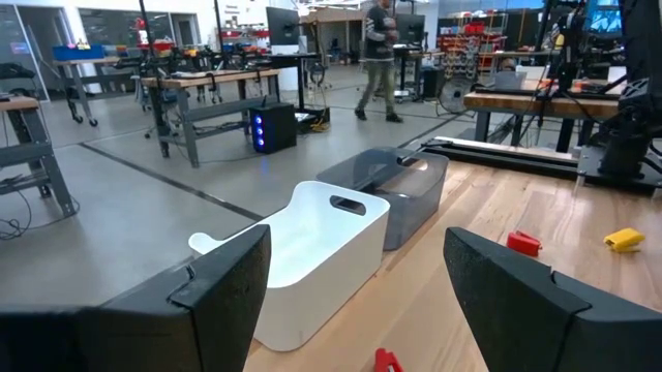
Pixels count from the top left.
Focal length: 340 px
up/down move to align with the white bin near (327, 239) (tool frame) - down by 16.3cm
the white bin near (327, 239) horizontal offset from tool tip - left by 1.9cm
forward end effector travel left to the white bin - 30.7cm
